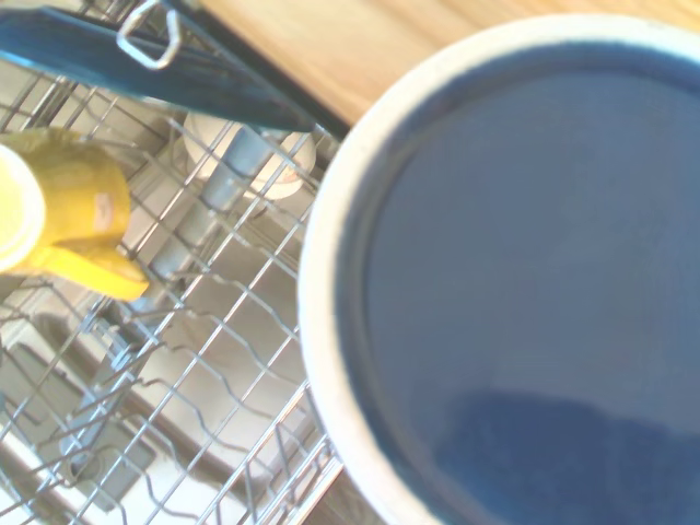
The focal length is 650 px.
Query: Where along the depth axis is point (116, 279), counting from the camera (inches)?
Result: 17.8in
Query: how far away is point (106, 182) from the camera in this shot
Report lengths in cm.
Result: 46.5cm
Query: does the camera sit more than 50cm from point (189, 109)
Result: No
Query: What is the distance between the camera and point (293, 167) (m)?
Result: 0.472m
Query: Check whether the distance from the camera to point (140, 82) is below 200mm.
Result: No
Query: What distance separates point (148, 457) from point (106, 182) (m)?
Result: 0.380m
